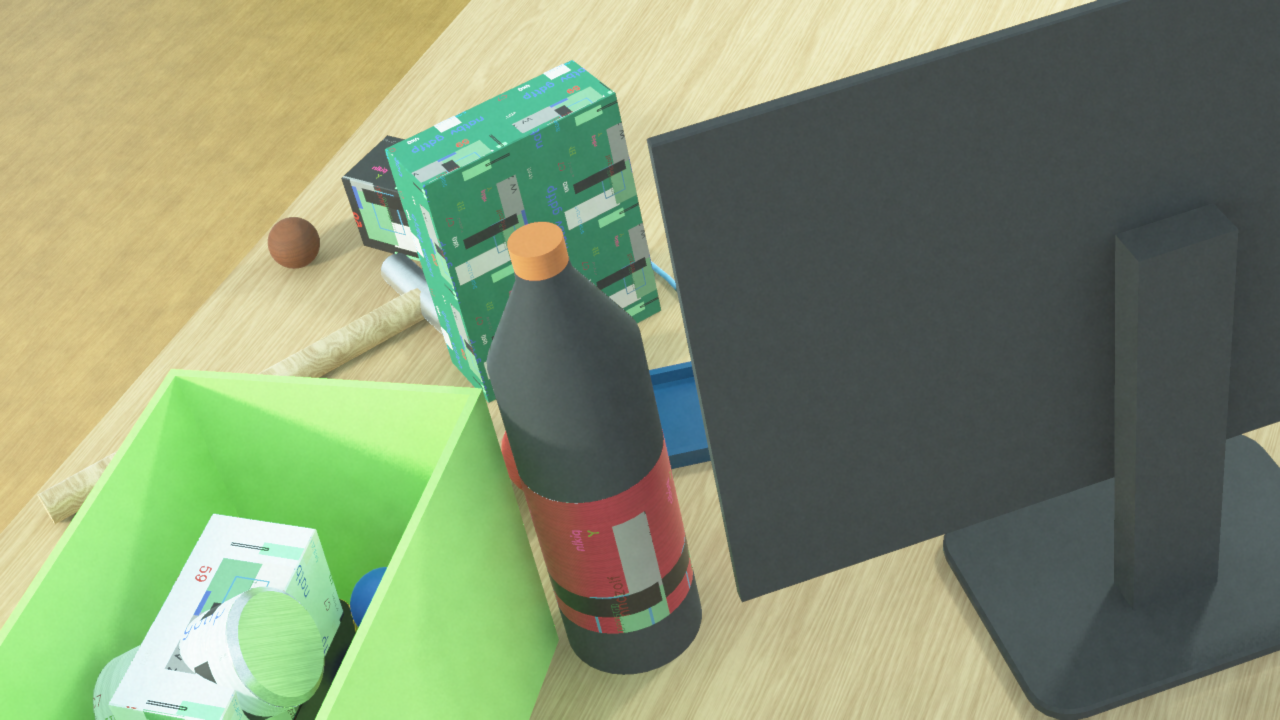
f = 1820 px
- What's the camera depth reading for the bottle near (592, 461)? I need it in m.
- 1.01 m
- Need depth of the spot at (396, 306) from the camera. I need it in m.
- 1.41 m
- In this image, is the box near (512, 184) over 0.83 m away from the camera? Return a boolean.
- true
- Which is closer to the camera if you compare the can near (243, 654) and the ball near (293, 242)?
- the can
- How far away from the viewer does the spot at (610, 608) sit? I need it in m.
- 1.09 m
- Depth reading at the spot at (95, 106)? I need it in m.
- 3.44 m
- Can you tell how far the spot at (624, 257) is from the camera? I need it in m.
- 1.35 m
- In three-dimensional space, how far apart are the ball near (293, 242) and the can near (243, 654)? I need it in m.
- 0.61 m
